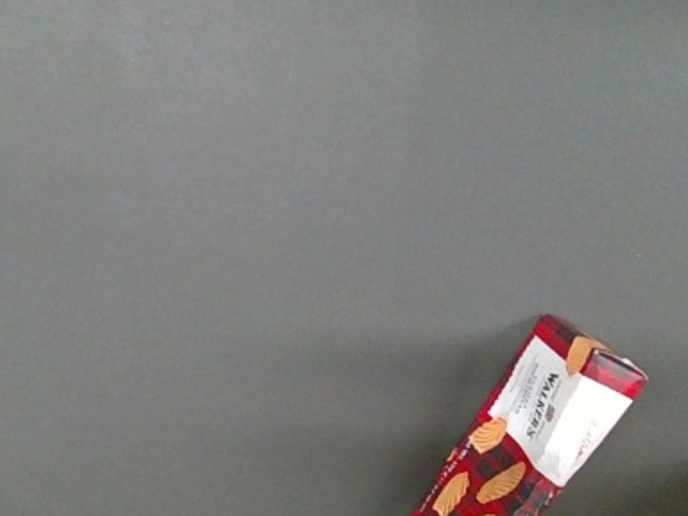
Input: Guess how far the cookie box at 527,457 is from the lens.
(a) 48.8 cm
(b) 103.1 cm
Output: a
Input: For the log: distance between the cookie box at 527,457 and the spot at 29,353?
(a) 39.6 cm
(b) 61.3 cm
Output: a
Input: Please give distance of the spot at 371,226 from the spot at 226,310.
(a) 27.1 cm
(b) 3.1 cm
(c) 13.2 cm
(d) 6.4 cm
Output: c
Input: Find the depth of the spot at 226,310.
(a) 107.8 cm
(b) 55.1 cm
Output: b
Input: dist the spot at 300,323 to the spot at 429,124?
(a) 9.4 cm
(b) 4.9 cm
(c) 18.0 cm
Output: c
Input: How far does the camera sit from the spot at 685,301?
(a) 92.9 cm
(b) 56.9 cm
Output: b
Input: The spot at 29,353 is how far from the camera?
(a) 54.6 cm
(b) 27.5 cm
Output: a
